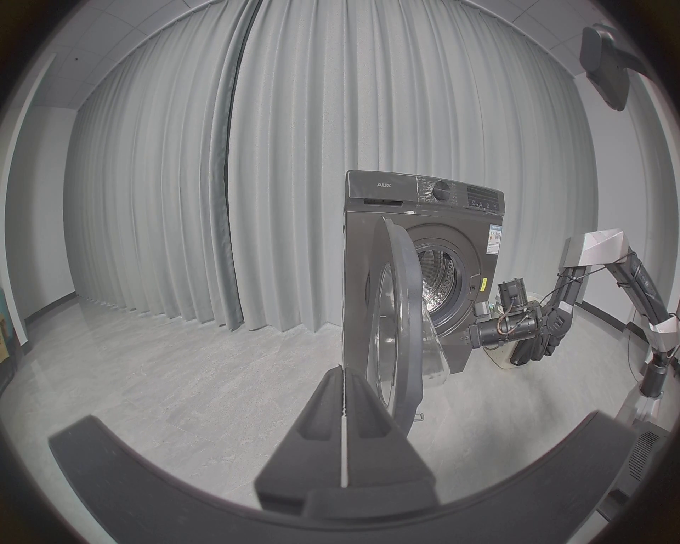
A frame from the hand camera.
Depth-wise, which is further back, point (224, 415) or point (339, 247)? point (339, 247)
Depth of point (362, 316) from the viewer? 62.4 centimeters
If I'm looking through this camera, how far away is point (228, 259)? 101.4 centimeters
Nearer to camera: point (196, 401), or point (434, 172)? point (196, 401)
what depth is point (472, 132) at 79.5 centimeters
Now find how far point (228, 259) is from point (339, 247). 67.2 centimeters
